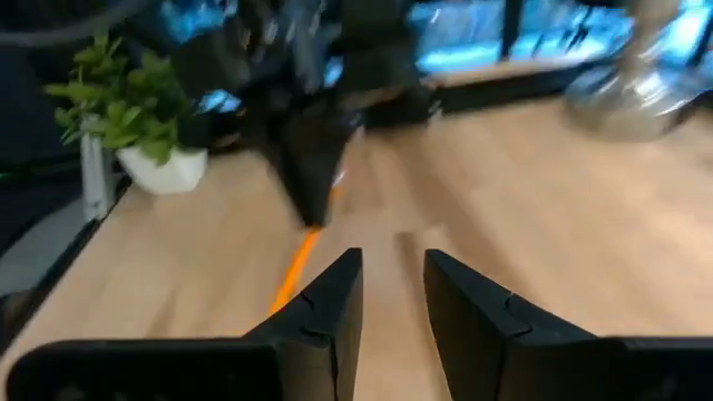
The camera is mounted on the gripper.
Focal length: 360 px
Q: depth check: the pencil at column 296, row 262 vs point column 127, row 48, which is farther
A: Probably point column 127, row 48.
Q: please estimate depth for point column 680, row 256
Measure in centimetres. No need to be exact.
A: Point column 680, row 256 sits about 27 centimetres away.
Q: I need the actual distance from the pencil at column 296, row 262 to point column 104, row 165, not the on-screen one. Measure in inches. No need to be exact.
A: I'd say 11 inches.
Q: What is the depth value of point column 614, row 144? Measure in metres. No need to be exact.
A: Roughly 0.41 metres.
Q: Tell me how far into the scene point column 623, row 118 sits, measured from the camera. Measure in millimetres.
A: Roughly 405 millimetres.
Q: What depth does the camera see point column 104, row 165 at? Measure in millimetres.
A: Maybe 423 millimetres.
